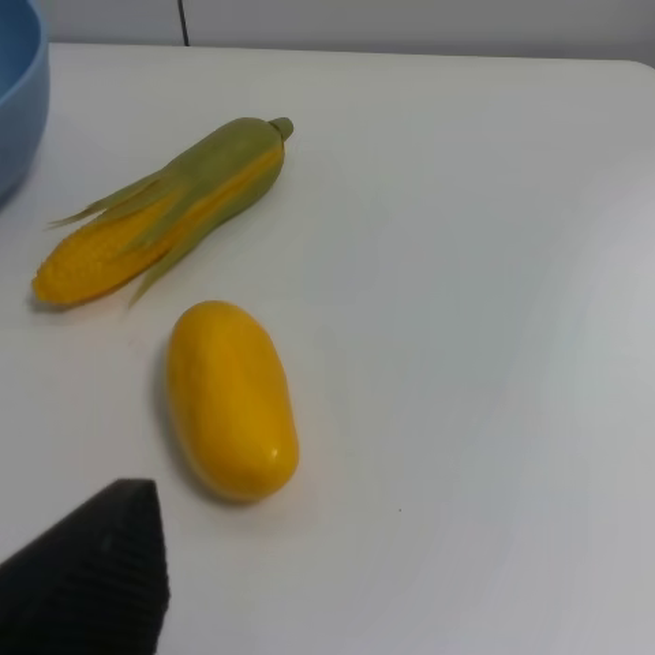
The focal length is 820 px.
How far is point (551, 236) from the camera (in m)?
0.52
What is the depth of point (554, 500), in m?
0.40
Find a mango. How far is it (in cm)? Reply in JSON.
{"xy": [231, 400], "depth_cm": 38.1}
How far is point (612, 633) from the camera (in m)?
0.36
